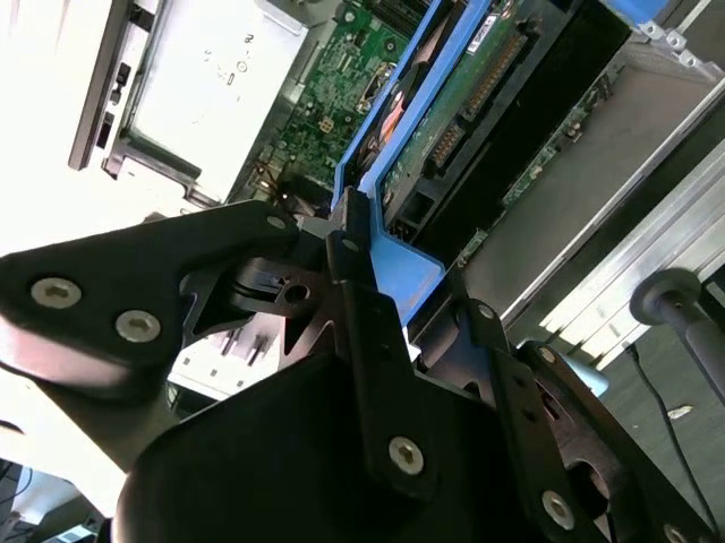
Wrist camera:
the surface at (578, 520) to the surface at (108, 255) dist (cm) ... 9
the surface at (440, 496)–the surface at (196, 360) distance (cm) ... 60
the surface at (130, 89) distance to camera (cm) ... 28
3D distance between the surface at (130, 89) and the surface at (108, 167) (cm) ... 6
depth to the surface at (440, 496) (cm) ... 7
larger camera distance the surface at (196, 360) or the surface at (108, 255) ... surface at (196, 360)
the surface at (578, 520) range from camera (cm) ... 7
the surface at (108, 167) distance from lens (cm) ... 30
